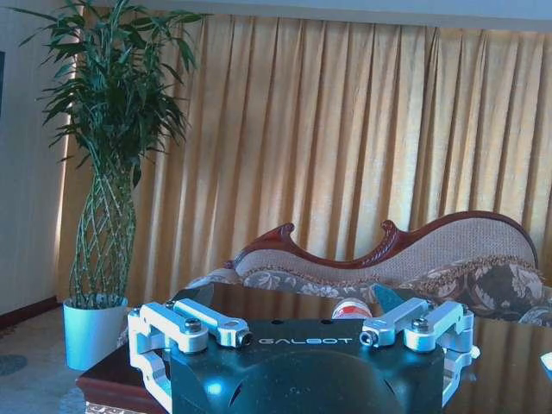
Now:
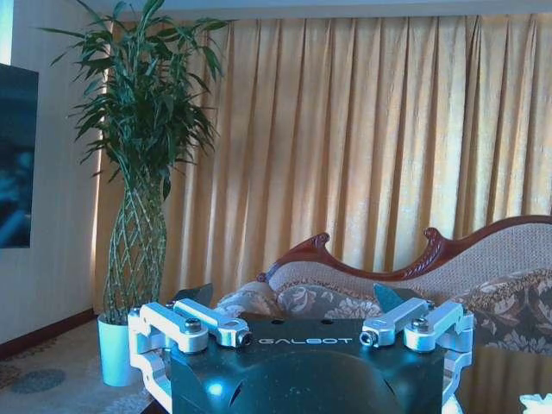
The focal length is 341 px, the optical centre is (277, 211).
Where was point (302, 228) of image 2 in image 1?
[269, 218]
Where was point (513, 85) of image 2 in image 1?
[465, 93]
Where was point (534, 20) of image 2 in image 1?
[484, 35]
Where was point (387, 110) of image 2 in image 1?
[352, 110]
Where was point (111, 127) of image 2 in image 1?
[82, 112]
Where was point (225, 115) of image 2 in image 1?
[197, 107]
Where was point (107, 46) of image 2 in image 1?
[78, 30]
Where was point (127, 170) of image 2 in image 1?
[97, 156]
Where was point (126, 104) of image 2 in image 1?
[98, 91]
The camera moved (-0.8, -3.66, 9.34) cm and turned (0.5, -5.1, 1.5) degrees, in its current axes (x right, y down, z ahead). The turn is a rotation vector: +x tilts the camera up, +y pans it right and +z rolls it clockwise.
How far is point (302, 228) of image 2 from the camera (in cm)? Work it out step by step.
Match in image 1: (269, 218)
Lens distortion: small
With the camera's turn undone = (269, 218) rotated by (-0.5, 5.1, -1.5) degrees = (300, 221)
Parallax in y = 221 - 228 = -7 px, too small to triangulate
Depth by eye: about 242.1 cm
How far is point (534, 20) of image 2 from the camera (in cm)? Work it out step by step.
Match in image 1: (484, 35)
Lens distortion: small
With the camera's turn undone = (484, 35) rotated by (-0.5, 5.1, -1.5) degrees = (522, 22)
Parallax in x = 522 - 534 = -12 px
Pixels from centre = 522 - 277 = 245 px
Depth = (focal length * move right - pixels from centre * move ahead) / parallax = (341 * (-0.8) - 245 * 9.34) / (-12) = (-272.8 - 2288.3) / (-12) = -2561.1 / (-12) = 213.4 cm
